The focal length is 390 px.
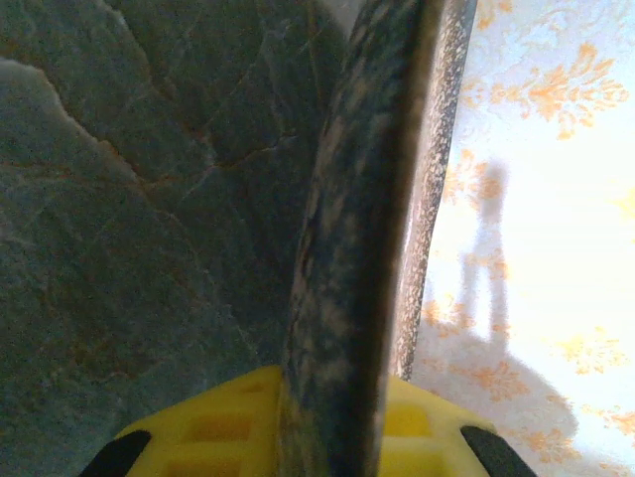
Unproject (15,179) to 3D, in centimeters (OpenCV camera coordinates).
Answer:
(-4.8, -1.0, 6.3)

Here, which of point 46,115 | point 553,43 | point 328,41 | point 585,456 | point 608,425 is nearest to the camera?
point 46,115

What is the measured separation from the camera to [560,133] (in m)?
0.269

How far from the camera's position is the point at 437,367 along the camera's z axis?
0.429 meters

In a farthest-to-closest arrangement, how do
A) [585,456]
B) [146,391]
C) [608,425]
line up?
[585,456] > [608,425] > [146,391]

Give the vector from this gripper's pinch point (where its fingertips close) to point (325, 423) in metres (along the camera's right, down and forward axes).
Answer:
(0.001, -0.010, -0.042)

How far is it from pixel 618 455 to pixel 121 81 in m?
0.514

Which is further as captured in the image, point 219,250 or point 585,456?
point 585,456

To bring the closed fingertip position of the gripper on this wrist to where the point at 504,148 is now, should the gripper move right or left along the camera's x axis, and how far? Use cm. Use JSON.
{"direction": "right", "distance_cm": 14.2}

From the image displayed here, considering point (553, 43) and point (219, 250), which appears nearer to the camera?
point (219, 250)

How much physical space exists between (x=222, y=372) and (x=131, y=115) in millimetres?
82

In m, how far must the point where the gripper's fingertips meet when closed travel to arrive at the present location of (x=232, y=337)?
0.043

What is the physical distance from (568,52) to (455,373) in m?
0.317

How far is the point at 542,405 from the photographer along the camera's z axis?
0.392 meters

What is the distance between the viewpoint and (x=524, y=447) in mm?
430

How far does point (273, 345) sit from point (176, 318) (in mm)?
58

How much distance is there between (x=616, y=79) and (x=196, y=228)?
278 millimetres

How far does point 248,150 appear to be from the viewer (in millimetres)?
115

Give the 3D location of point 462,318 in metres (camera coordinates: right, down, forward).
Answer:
(0.148, 0.078, 0.382)

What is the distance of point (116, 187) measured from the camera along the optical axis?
0.079 meters

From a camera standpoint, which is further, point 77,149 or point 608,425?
point 608,425

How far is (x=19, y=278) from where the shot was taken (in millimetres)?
66

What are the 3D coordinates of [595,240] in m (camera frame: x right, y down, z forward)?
(0.215, 0.001, 0.293)

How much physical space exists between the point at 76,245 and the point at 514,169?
301mm

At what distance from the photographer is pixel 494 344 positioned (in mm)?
380

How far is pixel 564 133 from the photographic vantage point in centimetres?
26.9

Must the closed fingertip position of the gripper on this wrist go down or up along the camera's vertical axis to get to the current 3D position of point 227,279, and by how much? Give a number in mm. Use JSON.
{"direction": "up", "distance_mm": 23}
